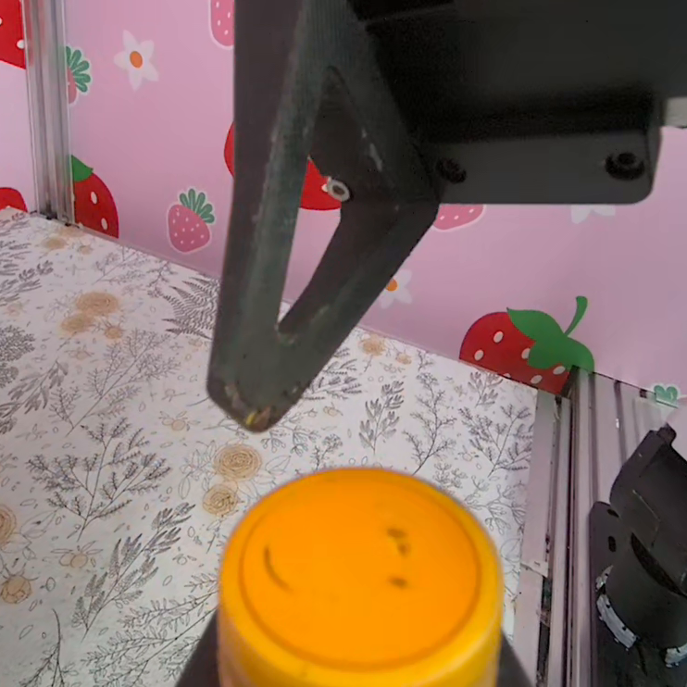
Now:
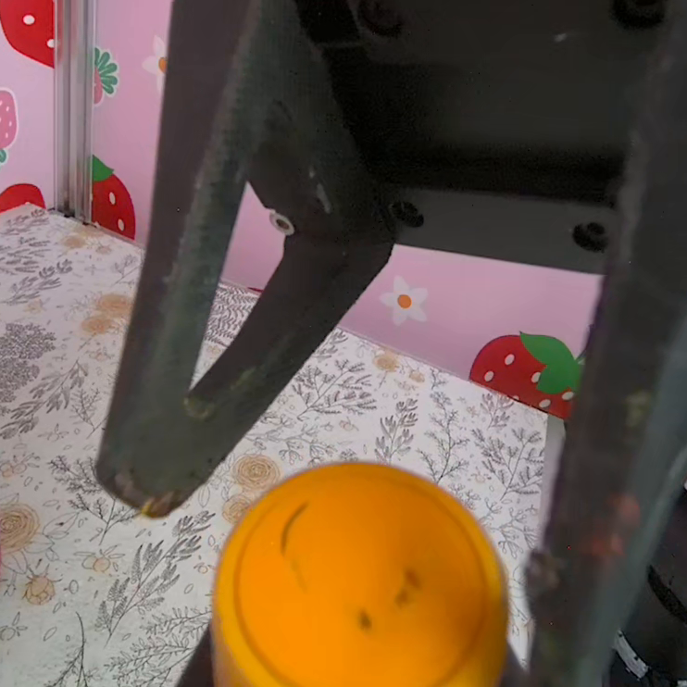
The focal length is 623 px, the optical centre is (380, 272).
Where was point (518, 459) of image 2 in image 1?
[507, 436]
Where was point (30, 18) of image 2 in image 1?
out of view
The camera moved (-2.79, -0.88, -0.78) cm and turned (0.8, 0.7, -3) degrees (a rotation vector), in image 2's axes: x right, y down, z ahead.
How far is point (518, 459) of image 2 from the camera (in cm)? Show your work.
Match in image 1: (507, 436)
Lens distortion: small, but non-square pixels can throw off triangulation
Depth by eye ≈ 60.1 cm
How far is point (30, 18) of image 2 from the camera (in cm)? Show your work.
Match in image 1: out of view, so can't triangulate
Depth by eye ≈ 70.9 cm
